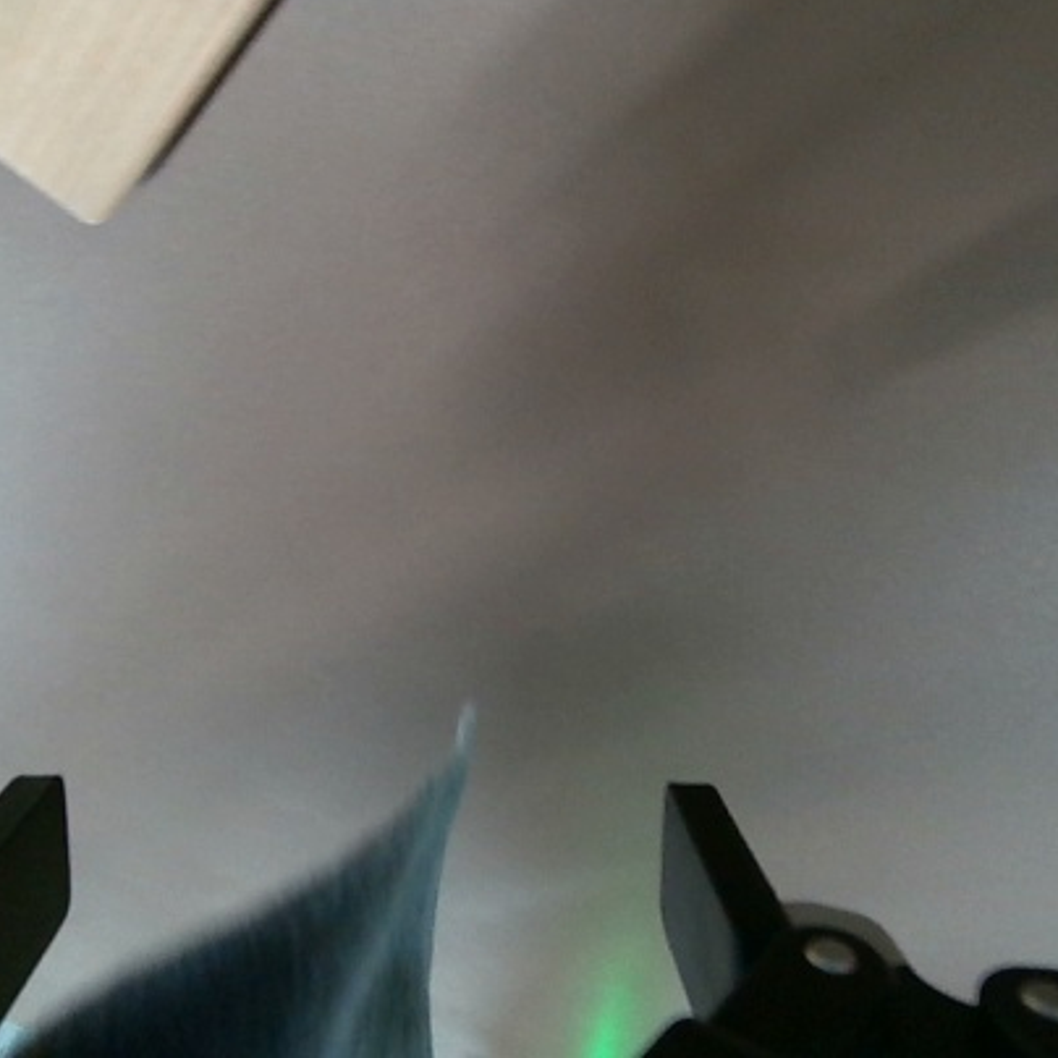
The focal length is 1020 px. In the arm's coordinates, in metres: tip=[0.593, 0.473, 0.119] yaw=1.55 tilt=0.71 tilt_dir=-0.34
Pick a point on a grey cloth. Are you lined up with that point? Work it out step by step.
Grey cloth: at (305, 970)
Going straight down, the gripper lands at: (521, 339)
Gap right in the picture ~ -0.005 m
Gap up in the picture ~ -0.012 m
Picture right, in the arm's axes = (cos(yaw), sin(yaw)) = (cos(1.55), sin(1.55)) = (0.021, 1.000)
Picture up, in the arm's axes = (-sin(yaw), cos(yaw)) = (-1.000, 0.021)
Move = gap right * picture right + gap up * picture up = -0.005 * (0.021, 1.000) + (-0.012) * (-1.000, 0.021) = (0.012, -0.005) m
Target = tip + move = (0.593, 0.473) + (0.012, -0.005) = (0.605, 0.468) m
Length of the move = sqrt(0.012**2 + (-0.005)**2) = 0.013 m
Lined up (within 0.02 m)? 0.013 < 0.02, so yes
